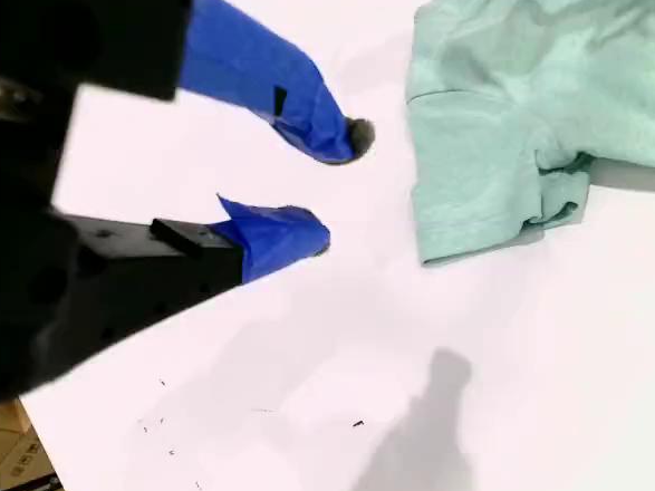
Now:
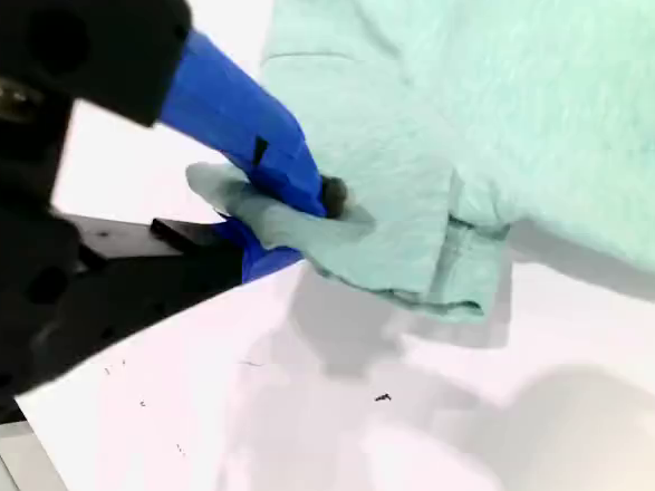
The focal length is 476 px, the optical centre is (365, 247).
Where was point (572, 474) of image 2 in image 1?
[467, 430]
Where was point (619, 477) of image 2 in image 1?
[493, 426]
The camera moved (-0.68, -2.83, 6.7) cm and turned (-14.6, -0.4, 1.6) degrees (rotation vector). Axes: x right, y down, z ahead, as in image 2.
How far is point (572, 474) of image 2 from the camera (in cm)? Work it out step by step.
In image 1: (467, 430)
Lens distortion: too large to triangulate
Depth ≈ 9.9 cm
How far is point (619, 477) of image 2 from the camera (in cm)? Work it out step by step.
In image 1: (493, 426)
Lens distortion: too large to triangulate
Depth ≈ 9.4 cm
